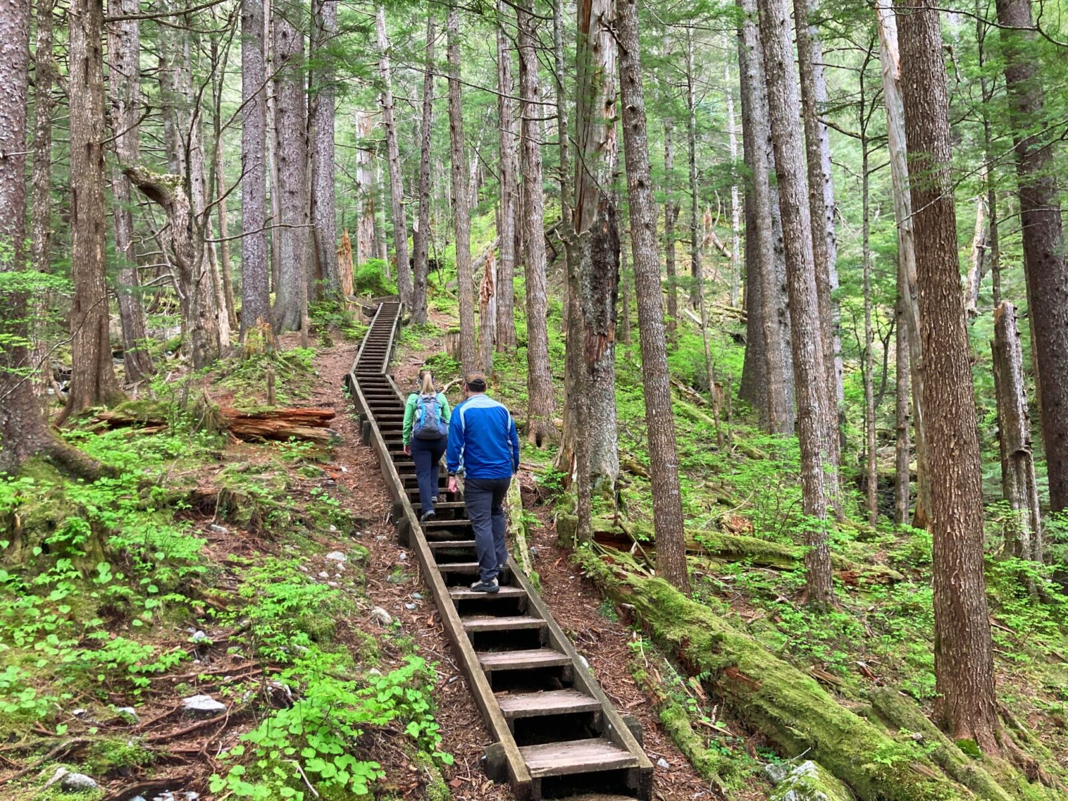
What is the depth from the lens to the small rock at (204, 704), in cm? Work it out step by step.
Opposite edges: (182, 703), (225, 705)
Real size across the view ≈ 25.8 cm
Apparent size = sqrt((225 - 182)^2 + (705 - 703)^2) = 43 px
Focal length ≈ 650 px
Depth = focal length * real size / apparent size = 650 * 25.8 / 43 = 390.0 cm
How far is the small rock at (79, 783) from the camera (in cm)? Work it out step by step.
Opposite edges: (60, 784), (97, 783)
Real size across the view ≈ 17.5 cm
Apparent size = sqrt((97 - 60)^2 + (784 - 783)^2) = 37 px
Depth = focal length * real size / apparent size = 650 * 17.5 / 37 = 307.4 cm
